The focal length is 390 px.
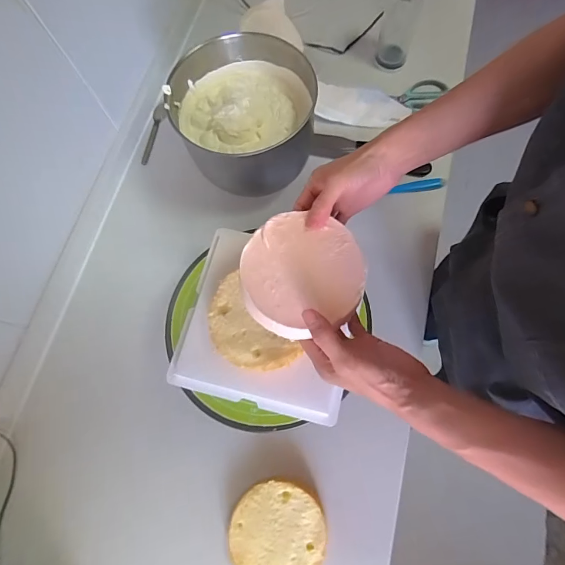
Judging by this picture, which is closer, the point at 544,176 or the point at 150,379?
the point at 544,176

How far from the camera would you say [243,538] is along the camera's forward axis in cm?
57.7

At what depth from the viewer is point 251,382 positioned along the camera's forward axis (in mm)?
530

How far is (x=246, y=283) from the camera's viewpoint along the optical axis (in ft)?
1.406

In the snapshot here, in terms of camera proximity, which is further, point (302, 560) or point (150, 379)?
point (150, 379)

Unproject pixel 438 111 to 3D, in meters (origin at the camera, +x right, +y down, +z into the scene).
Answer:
(0.174, -0.190, 0.417)

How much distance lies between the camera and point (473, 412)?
35.6cm

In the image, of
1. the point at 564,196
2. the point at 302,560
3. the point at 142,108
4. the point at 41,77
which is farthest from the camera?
the point at 142,108

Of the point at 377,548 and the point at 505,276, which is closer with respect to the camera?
the point at 505,276

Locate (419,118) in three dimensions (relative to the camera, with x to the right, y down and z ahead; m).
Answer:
(0.155, -0.186, 0.427)

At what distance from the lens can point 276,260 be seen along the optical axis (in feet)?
1.439

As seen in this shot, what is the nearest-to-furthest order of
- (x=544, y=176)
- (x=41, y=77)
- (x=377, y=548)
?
(x=544, y=176) < (x=41, y=77) < (x=377, y=548)

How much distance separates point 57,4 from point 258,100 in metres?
0.780

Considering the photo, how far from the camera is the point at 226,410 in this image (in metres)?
0.533

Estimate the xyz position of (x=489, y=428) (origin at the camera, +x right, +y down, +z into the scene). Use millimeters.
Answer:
(187, 131, 344)

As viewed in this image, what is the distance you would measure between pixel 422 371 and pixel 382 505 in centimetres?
56.1

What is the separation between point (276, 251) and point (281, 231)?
0.086 feet

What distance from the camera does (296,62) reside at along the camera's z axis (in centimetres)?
62.7

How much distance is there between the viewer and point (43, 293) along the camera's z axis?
0.705m

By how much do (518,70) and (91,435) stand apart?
2.639 ft

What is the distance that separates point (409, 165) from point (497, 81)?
11.9cm

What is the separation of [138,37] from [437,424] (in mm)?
1315

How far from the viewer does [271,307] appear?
418mm
